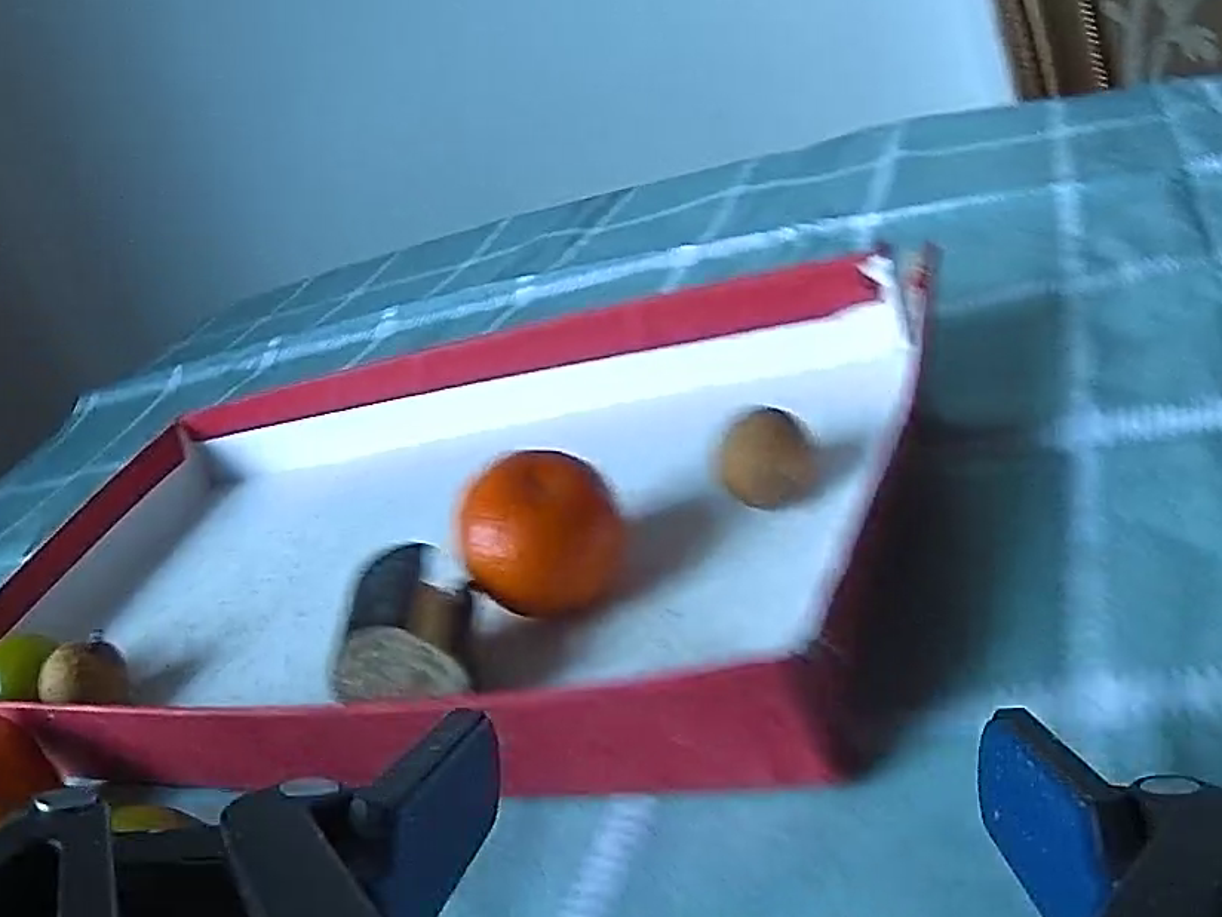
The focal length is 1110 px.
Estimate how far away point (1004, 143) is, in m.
0.550
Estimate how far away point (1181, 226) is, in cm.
39.2
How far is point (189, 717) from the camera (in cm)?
23.6
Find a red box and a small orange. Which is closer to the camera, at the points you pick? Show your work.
Red box: pixel (715, 678), depth: about 19.5 cm
Small orange: pixel (542, 530), depth: about 27.3 cm
Depths: 19.5 < 27.3
Answer: red box
